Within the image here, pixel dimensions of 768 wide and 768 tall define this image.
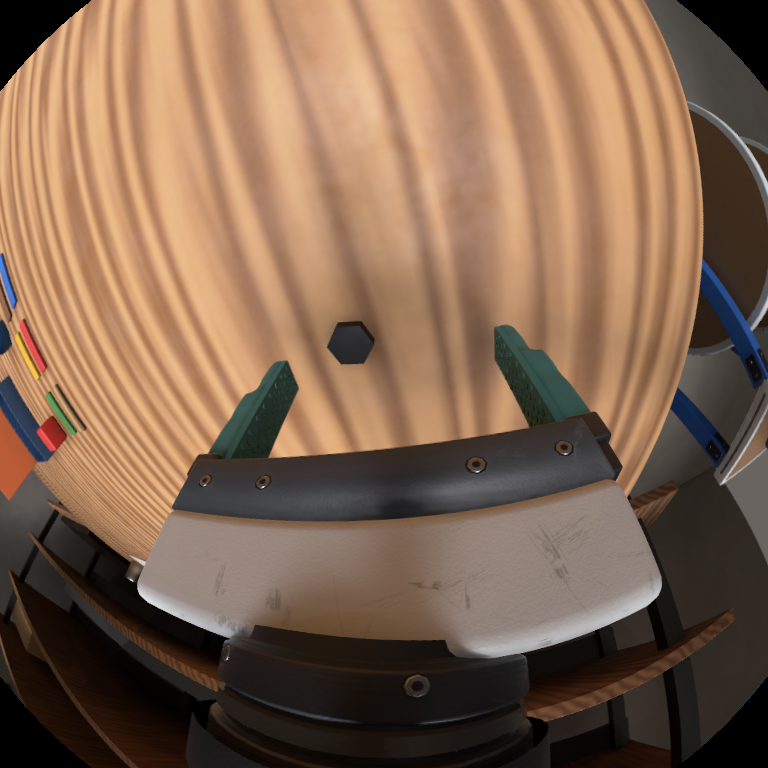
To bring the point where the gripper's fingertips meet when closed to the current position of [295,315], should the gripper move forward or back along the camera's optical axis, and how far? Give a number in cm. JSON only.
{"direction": "forward", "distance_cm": 3.6}

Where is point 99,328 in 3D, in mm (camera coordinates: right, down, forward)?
(-292, -57, 192)

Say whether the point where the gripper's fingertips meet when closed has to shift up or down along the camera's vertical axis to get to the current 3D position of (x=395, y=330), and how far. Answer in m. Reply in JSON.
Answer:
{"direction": "up", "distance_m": 0.022}

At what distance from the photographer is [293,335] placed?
19.7cm

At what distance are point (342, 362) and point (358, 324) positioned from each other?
1.16 inches

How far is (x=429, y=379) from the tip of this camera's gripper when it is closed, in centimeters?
6.9

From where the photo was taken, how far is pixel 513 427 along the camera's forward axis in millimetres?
237

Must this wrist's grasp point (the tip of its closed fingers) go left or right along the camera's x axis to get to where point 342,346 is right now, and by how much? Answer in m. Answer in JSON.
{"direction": "left", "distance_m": 0.030}

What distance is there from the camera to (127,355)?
0.210 metres

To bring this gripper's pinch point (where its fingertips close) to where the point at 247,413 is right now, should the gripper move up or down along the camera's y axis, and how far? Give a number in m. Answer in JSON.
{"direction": "down", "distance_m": 0.026}

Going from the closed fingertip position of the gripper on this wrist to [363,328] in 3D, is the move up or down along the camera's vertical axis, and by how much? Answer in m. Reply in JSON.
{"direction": "up", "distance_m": 0.022}

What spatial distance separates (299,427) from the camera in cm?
24.6

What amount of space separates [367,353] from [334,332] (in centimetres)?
2.6

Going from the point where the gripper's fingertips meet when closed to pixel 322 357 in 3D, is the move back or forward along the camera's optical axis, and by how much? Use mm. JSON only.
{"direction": "forward", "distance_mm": 54}

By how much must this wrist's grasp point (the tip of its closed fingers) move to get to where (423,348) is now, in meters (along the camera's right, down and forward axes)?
(0.024, -0.011, 0.047)

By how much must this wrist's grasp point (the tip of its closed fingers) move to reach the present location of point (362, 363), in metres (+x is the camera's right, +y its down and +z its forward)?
(-0.018, 0.000, 0.045)

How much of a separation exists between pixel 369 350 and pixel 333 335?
0.026m

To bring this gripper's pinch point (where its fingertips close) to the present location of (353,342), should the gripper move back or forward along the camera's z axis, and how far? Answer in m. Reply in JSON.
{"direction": "forward", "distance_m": 0.035}

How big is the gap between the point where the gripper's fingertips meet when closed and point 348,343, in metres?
0.046

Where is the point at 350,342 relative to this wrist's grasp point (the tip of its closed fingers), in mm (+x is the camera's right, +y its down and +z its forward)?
(-25, -14, 35)
